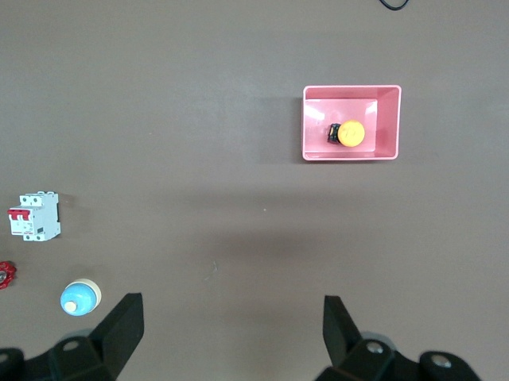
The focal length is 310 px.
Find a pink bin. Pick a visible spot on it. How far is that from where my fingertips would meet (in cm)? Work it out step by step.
Where the fingertips would meet: at (236, 303), depth ≈ 16.4 cm
Pink bin: at (371, 105), depth ≈ 51.7 cm
Forward = object depth - fingertip depth = 51.7 - 16.4 = 35.3 cm
Right of the fingertips ≈ 20.5 cm
Down from the fingertips ≈ -20.6 cm
Distance = √(forward² + right² + down²) = √(35.3² + 20.5² + (-20.6)²) = 45.7 cm
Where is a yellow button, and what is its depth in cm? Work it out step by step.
Pixel: (351, 134)
Edges: (338, 133), (364, 133)
Span in the image = 364 - 338 = 26 px
Physical span ≈ 3.9 cm
Depth = focal length × physical span / span in the image = 310 × 3.9 / 26 = 46.5 cm
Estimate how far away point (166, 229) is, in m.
0.549
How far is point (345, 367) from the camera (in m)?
0.095
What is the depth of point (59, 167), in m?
0.529
